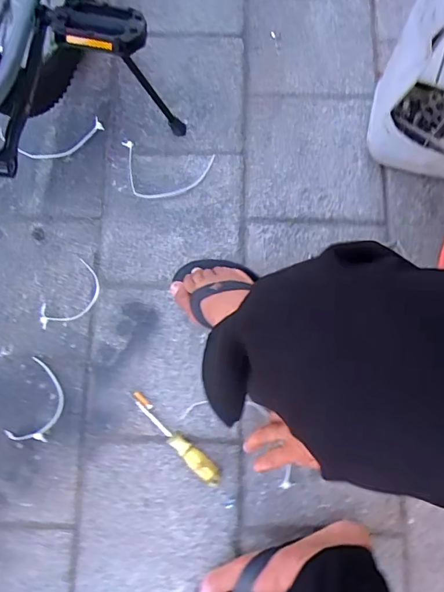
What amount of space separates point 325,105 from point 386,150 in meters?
0.15

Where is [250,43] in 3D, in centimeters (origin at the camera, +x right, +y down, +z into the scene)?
(5.3, -47.4, 83.4)

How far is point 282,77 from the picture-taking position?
81.5 cm

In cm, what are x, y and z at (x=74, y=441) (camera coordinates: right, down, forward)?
(-23.5, 23.2, 70.8)

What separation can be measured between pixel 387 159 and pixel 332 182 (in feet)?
0.33

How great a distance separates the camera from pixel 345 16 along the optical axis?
833mm

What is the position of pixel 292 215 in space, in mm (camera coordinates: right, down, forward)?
(123, -141, 780)

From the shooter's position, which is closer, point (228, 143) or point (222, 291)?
point (222, 291)

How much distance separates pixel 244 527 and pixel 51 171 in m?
0.68

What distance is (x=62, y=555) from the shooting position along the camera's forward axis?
669mm

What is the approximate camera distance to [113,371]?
28.37 inches

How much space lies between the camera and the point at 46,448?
70.2cm

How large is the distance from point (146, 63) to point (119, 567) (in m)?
0.84

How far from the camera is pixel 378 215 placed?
0.78 metres

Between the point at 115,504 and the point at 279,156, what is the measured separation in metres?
0.64

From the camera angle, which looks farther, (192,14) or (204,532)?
(192,14)

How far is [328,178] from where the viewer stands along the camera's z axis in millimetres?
792

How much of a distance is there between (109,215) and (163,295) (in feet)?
0.56

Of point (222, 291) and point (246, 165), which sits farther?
point (246, 165)

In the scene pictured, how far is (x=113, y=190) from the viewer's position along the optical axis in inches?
30.77

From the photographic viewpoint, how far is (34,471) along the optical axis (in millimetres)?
695
